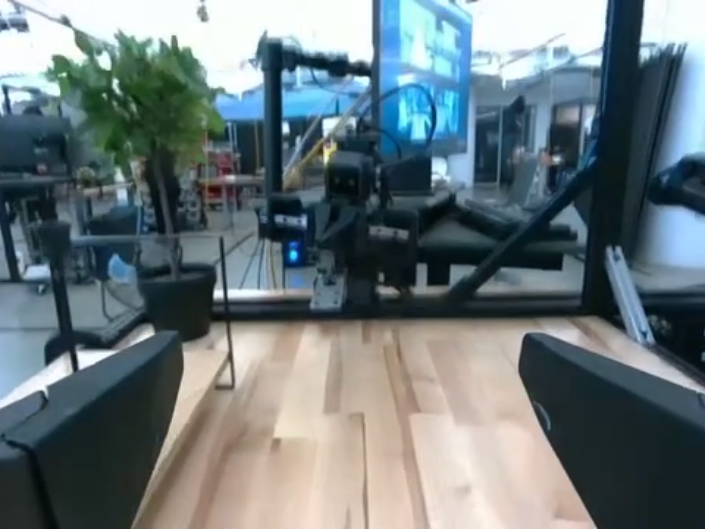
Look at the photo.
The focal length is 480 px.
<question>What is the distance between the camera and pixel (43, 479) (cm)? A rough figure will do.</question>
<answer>6 cm</answer>
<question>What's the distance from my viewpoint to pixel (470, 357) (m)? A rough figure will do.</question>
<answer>0.58 m</answer>
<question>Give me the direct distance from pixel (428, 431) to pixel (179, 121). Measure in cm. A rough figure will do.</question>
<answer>44 cm</answer>
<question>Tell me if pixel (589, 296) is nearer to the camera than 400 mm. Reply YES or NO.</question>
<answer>NO</answer>
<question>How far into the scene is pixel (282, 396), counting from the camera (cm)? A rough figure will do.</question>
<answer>50 cm</answer>
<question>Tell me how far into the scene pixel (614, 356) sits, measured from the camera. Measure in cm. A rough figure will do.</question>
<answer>60 cm</answer>
